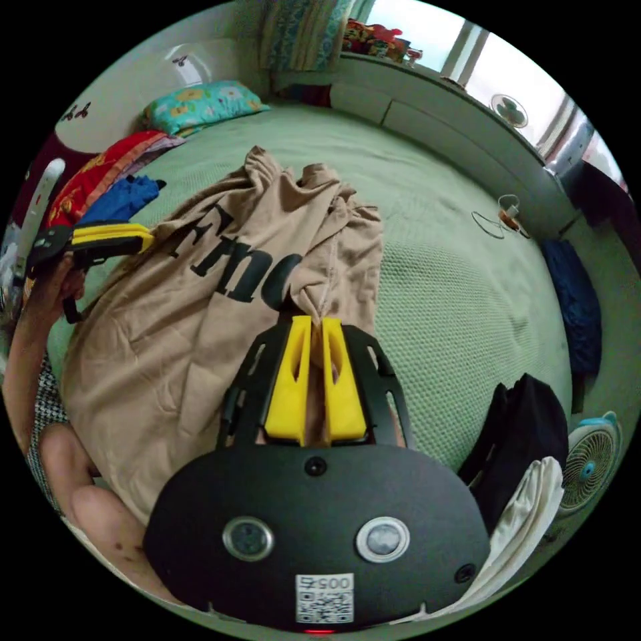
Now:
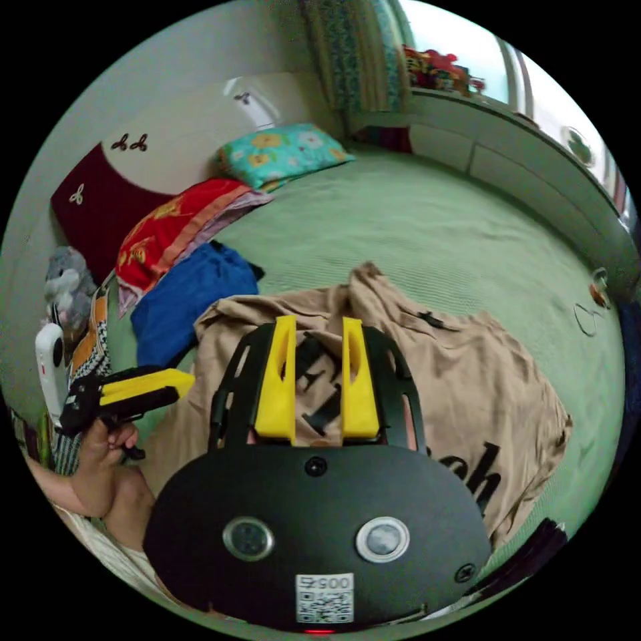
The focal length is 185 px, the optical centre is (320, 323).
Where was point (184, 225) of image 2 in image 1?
[106, 171]
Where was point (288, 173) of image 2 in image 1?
[203, 121]
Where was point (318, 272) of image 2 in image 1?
[207, 174]
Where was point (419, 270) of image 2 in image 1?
[293, 165]
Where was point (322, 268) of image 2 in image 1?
[211, 171]
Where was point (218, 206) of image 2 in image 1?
[137, 151]
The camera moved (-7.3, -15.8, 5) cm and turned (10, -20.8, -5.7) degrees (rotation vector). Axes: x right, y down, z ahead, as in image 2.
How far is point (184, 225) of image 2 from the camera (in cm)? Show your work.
Match in image 1: (106, 171)
Lens distortion: too large to triangulate
Depth by eye ~ 39.4 cm
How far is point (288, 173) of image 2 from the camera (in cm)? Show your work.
Match in image 1: (203, 121)
Lens distortion: too large to triangulate
Depth by eye ~ 51.7 cm
